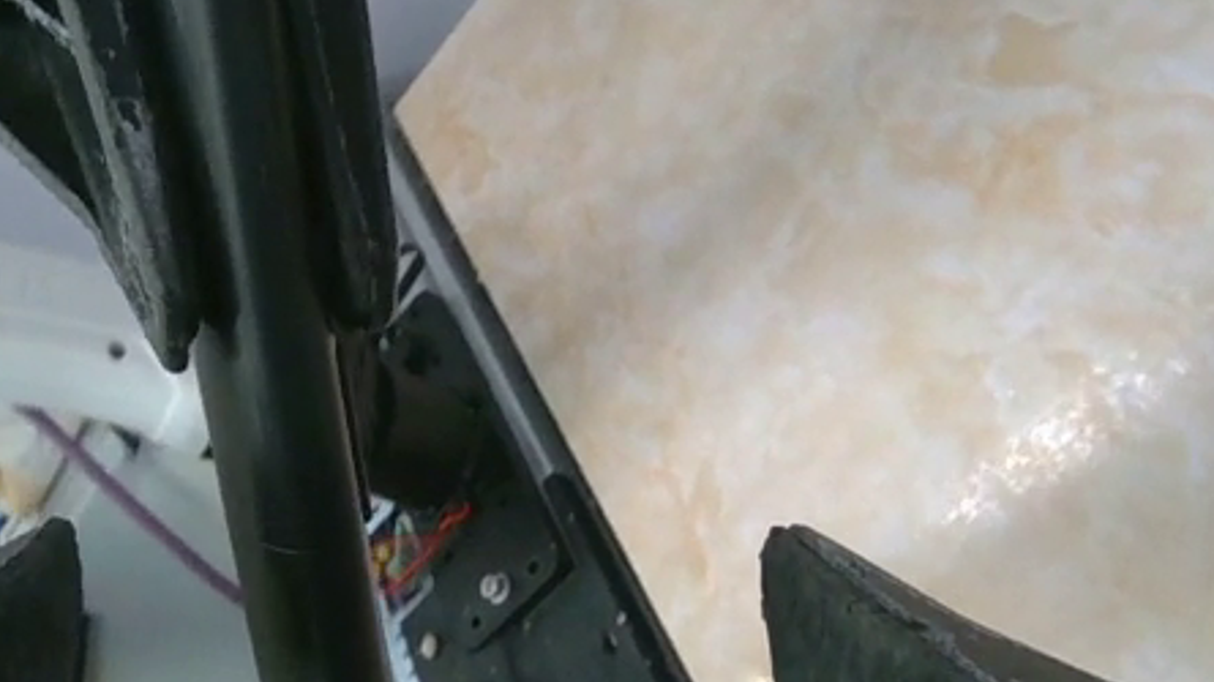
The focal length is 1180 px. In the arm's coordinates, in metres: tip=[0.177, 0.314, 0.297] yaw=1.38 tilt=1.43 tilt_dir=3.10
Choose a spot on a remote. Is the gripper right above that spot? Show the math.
Remote: pixel (298, 546)
Where the gripper would land: (419, 552)
Offset right in the picture ~ 0.003 m
Offset up in the picture ~ -0.006 m
Picture right, in the arm's axes = (cos(yaw), sin(yaw)) = (cos(1.38), sin(1.38)) = (0.190, 0.982)
Picture up, in the arm's axes = (-sin(yaw), cos(yaw)) = (-0.982, 0.190)
Move = offset right * picture right + offset up * picture up = 0.003 * (0.190, 0.982) + (-0.006) * (-0.982, 0.190) = (0.006, 0.002) m
Target = tip + move = (0.177, 0.314) + (0.006, 0.002) = (0.183, 0.316) m
Distance to move = sqrt(0.006**2 + 0.002**2) = 0.006 m
Lined up (within 0.02 m)? 0.006 < 0.02, so yes
